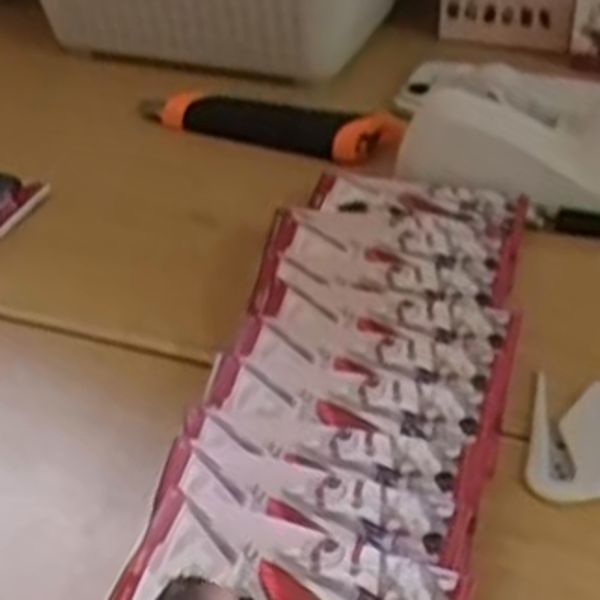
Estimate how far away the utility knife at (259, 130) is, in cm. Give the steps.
Edge pixels: (140, 113), (399, 142)
Physical span parallel to the image plane ≈ 14.1 cm
Span in the image = √((399 − 140)² + (142 − 113)²) = 261 px
Focal length ≈ 1210 px
Distance from the camera = focal length × physical span / span in the image = 1210 × 14.1 / 261 = 65.4 cm
